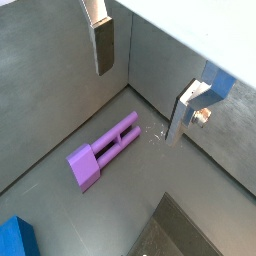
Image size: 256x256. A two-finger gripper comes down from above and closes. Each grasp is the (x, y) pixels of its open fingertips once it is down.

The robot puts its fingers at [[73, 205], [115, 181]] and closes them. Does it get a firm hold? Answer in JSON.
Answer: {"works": false, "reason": "misses"}

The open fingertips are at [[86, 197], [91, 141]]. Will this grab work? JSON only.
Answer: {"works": true}

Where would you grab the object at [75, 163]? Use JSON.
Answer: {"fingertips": [[96, 134], [113, 168]]}

